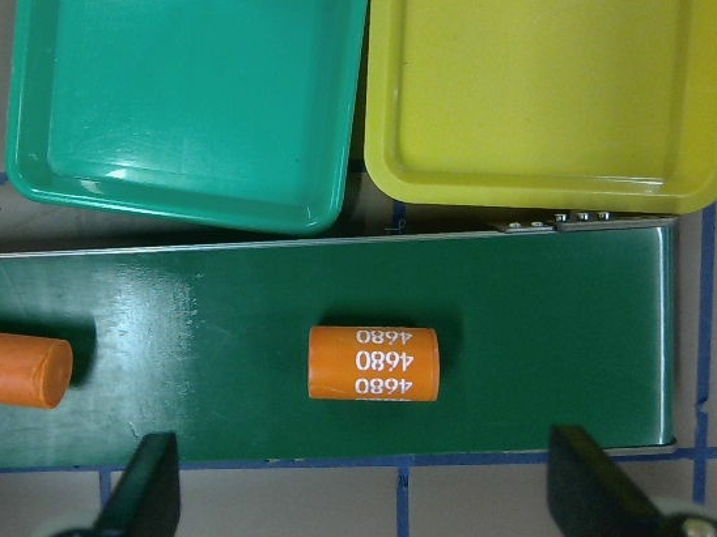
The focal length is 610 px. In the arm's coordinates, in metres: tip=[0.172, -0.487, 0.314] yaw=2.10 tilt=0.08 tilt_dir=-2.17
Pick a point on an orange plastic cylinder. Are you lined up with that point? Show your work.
Orange plastic cylinder: pixel (356, 363)
Going straight down, the gripper lands at: (347, 296)
Error right in the image ≈ 0.004 m
Error up in the image ≈ -0.038 m
Image right, in the arm's axes = (cos(yaw), sin(yaw)) = (cos(2.10), sin(2.10)) = (-0.505, 0.863)
Image up, in the arm's axes = (-sin(yaw), cos(yaw)) = (-0.863, -0.505)
Move = error right * image right + error up * image up = 0.004 * (-0.505, 0.863) + (-0.038) * (-0.863, -0.505) = (0.031, 0.023) m
Goal = tip + move = (0.172, -0.487) + (0.031, 0.023) = (0.203, -0.464) m
Distance to move = sqrt(0.031^2 + 0.023^2) = 0.039 m
Lined up (within 0.02 m)? 0.039 >= 0.02, so no
